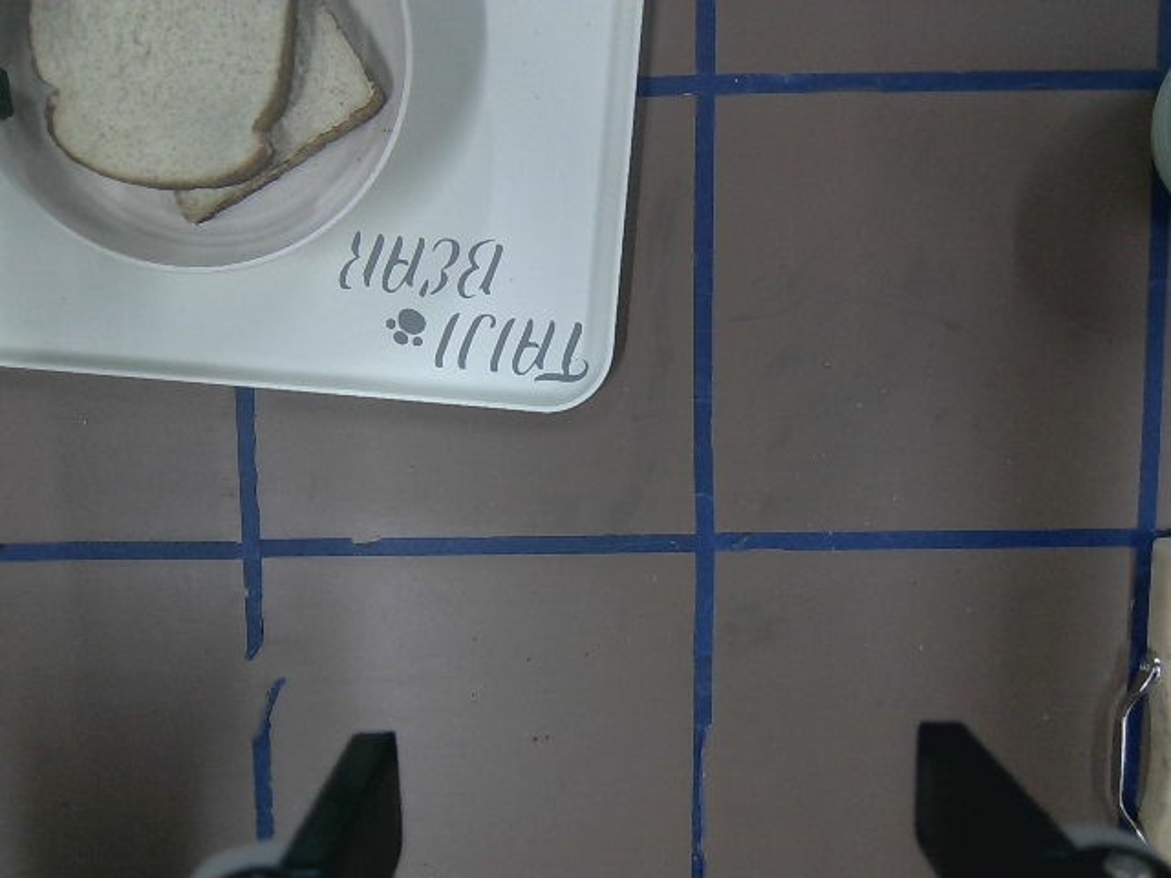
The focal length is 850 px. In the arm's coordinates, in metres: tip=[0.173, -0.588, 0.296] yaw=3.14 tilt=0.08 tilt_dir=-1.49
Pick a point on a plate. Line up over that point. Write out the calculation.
Plate: at (136, 224)
Going straight down, the gripper lands at: (618, 527)
Error right in the picture ≈ -0.249 m
Error up in the picture ≈ 0.169 m
Picture right, in the arm's axes = (cos(yaw), sin(yaw)) = (cos(3.14), sin(3.14)) = (-1.000, 0.002)
Picture up, in the arm's axes = (-sin(yaw), cos(yaw)) = (-0.002, -1.000)
Move = error right × picture right + error up × picture up = -0.249 × (-1.000, 0.002) + 0.169 × (-0.002, -1.000) = (0.249, -0.169) m
Target = tip + move = (0.173, -0.588) + (0.249, -0.169) = (0.422, -0.757) m
Length of the move = √(0.249² + (-0.169)²) = 0.301 m
Lined up before moving (within 0.02 m)? 0.301 ≥ 0.02, so no
